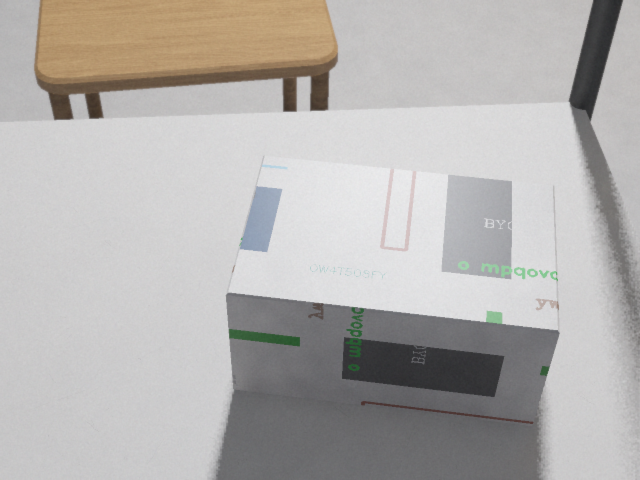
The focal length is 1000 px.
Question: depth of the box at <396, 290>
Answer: ~36.4 cm.

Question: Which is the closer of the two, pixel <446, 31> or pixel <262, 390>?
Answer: Pixel <262, 390>.

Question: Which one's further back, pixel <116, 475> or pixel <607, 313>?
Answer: Pixel <607, 313>.

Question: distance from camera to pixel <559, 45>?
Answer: ~226.8 cm.

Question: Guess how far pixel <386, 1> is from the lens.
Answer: ~238.4 cm.

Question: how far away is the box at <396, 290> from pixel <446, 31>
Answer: ~201.7 cm.

